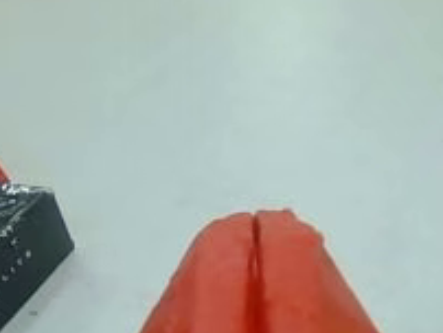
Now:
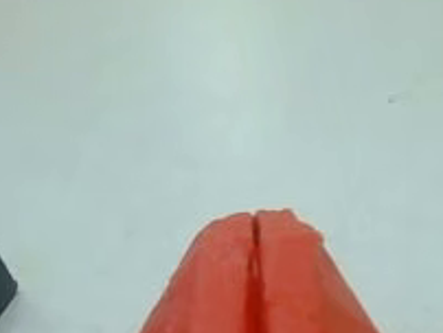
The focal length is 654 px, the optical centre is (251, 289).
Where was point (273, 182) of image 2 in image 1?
[325, 170]
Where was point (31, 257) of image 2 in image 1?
[85, 216]
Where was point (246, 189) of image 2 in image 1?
[296, 173]
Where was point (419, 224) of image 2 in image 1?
out of view
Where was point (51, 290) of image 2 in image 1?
[103, 251]
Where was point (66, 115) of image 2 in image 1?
[131, 77]
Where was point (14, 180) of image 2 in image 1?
[74, 138]
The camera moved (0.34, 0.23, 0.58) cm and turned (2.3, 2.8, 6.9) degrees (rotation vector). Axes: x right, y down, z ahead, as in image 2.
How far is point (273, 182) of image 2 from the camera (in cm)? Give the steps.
In image 1: (325, 170)
Lens distortion: small
Corrected for the turn = (325, 170) rotated by (-2.3, -2.8, -6.9) degrees = (279, 191)
Parallax in y = 191 - 182 = 9 px, too small to triangulate
Depth by eye ~ 25.8 cm
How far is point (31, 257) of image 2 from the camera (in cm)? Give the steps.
In image 1: (85, 216)
Lens distortion: small
Corrected for the turn = (85, 216) rotated by (-2.3, -2.8, -6.9) degrees = (45, 264)
Parallax in x = 45 - 31 = 14 px
Pixels from centre = 45 - 251 = -206 px
Depth = (focal length * move right - pixels from centre * move ahead) / parallax = (654 * 0.34 - (-206) * 0.58) / 14 = (222.36 - (-119.48)) / 14 = 341.84 / 14 = 24.4 cm
